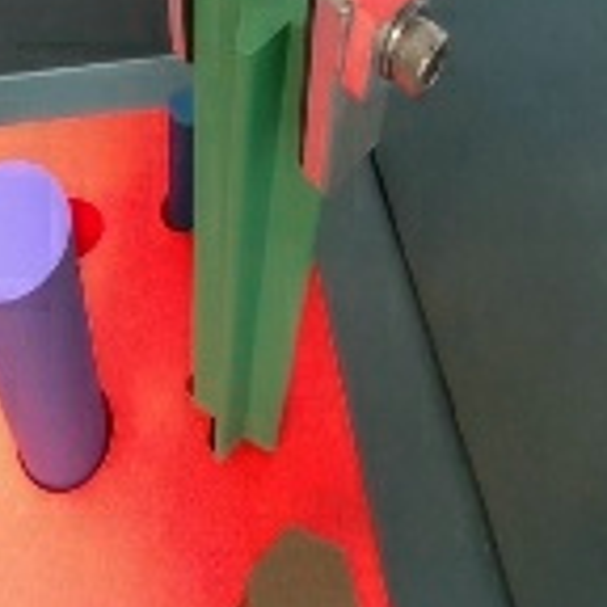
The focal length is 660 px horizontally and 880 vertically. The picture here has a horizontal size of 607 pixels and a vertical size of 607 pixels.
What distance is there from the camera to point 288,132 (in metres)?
0.153

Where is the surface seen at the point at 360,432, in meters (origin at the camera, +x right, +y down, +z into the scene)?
(0.026, 0.044, 0.319)

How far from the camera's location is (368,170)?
0.382m

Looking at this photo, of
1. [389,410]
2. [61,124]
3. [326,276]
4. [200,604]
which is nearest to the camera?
[200,604]

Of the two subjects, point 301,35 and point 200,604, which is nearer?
point 301,35

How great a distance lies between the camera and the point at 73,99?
0.365 m

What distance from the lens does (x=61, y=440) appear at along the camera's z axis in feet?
0.691

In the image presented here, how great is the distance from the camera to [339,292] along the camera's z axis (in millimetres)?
346

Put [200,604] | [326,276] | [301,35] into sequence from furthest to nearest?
[326,276], [200,604], [301,35]

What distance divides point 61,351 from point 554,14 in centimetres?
26.5

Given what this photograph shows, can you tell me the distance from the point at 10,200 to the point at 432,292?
22.7 cm

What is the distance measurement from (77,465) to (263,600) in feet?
0.265

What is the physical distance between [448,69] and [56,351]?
25.4 centimetres

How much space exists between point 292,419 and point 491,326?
0.111 m

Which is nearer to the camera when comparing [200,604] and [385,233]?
[200,604]

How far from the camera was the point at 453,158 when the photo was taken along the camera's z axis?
345 millimetres

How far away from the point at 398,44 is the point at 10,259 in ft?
0.337

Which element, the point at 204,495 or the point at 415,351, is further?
the point at 415,351

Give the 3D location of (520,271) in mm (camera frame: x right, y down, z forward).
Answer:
(99, -12, 313)

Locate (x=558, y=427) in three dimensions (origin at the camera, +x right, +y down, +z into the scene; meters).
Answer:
(0.106, 0.038, 0.292)

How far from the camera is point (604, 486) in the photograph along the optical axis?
27.7cm

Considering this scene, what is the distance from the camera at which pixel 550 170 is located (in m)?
0.313

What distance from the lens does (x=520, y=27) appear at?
334 millimetres
